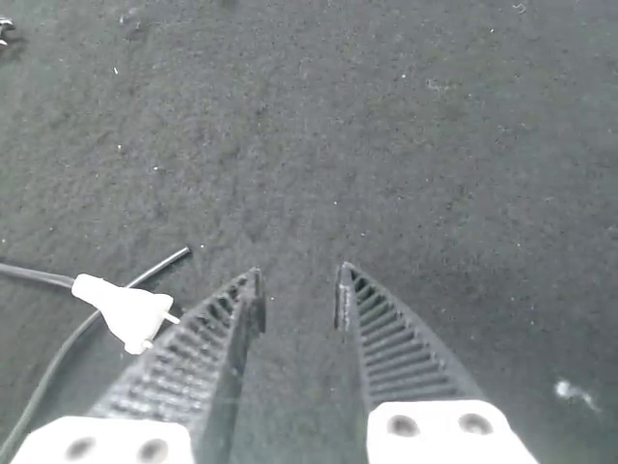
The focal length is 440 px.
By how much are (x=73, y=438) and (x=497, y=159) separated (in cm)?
17.1

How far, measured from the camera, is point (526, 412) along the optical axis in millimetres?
150

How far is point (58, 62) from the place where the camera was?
0.23 metres

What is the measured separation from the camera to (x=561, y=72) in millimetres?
189

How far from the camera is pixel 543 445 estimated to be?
0.15 metres

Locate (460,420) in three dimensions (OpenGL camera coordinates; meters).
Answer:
(0.027, -0.034, -0.077)

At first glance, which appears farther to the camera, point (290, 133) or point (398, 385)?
point (290, 133)

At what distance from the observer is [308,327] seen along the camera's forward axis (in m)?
0.17

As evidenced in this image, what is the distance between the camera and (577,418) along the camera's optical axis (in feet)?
0.48

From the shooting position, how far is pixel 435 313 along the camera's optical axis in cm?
16.4

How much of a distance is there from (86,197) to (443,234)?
0.16m

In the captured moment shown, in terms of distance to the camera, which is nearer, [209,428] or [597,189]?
[209,428]

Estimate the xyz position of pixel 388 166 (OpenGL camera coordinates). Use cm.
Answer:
(3.6, 2.5, -18.6)

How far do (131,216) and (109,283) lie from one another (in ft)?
0.10

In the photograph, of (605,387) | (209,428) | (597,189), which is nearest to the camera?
(209,428)

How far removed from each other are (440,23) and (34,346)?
22.8 cm

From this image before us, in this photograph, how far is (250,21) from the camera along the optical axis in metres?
0.22

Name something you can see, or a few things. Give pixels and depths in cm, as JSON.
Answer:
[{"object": "loose plug", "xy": [124, 311], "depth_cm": 17.5}]
